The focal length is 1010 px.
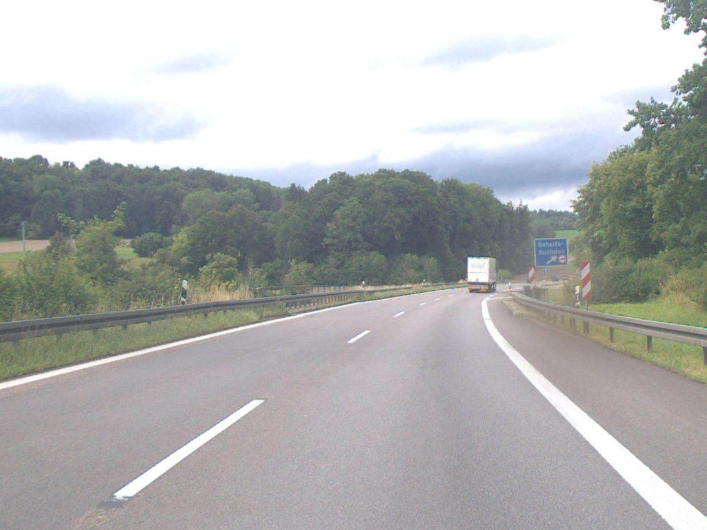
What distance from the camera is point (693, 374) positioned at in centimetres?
1591

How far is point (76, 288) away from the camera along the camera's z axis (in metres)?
30.8

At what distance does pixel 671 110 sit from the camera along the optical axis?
32.5m

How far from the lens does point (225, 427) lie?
10459 millimetres

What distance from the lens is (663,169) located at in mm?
30808

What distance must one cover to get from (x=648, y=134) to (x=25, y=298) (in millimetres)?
20033

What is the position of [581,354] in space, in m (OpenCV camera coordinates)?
(4.93, 1.84, 21.57)

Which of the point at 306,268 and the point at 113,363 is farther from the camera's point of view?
the point at 306,268

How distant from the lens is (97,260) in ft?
144

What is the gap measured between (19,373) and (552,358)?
1011cm

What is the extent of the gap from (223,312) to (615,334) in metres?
14.5

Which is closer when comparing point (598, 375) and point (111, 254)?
point (598, 375)

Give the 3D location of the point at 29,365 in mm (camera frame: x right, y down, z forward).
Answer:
(-5152, 1530, 16630)

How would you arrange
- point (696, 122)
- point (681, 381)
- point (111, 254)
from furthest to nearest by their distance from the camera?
point (111, 254)
point (696, 122)
point (681, 381)

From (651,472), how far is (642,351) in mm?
12544

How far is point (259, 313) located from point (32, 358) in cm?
2217

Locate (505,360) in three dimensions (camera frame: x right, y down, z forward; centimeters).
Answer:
(300, 179, 1977)

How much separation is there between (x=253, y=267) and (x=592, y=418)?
56.4m

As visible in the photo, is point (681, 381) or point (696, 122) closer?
point (681, 381)

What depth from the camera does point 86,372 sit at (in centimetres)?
1669

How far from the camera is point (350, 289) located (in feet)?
239

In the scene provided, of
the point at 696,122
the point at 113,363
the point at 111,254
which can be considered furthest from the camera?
the point at 111,254

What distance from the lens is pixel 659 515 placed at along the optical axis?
656 centimetres
